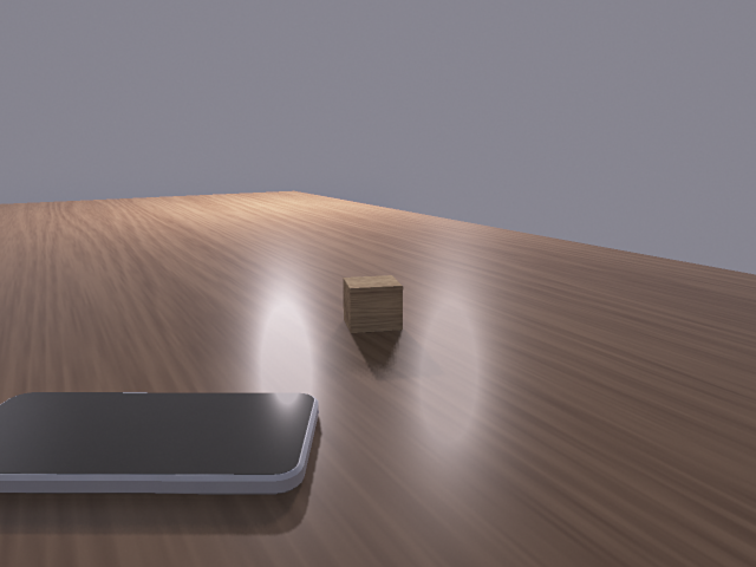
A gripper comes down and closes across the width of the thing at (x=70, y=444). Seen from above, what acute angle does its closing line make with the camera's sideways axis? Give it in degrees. roughly 90 degrees
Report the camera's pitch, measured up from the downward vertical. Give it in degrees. roughly 76 degrees
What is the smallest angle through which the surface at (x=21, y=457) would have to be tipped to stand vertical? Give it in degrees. roughly 90 degrees
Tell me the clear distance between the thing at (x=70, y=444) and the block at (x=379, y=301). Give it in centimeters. roughly 11.0 cm
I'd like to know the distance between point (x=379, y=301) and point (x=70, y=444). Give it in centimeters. roughly 20.7 cm
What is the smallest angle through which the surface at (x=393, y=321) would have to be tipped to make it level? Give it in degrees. roughly 90 degrees
